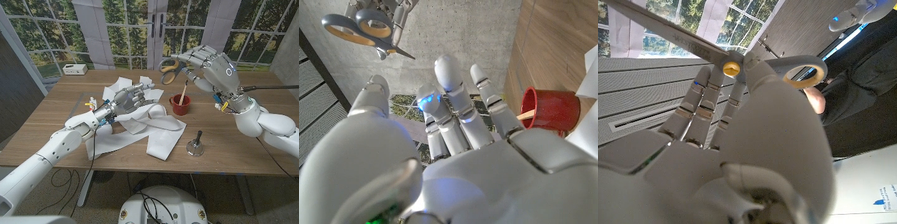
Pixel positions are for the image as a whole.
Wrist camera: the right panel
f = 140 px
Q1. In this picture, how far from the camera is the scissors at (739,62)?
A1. 12.7 centimeters

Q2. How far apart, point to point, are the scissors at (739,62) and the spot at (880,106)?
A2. 206.1 centimeters

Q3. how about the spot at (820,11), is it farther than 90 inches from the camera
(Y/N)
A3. N

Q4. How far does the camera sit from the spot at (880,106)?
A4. 161.9 centimeters

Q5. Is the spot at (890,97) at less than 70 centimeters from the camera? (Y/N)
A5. N

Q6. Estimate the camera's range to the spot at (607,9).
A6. 39.7 centimeters

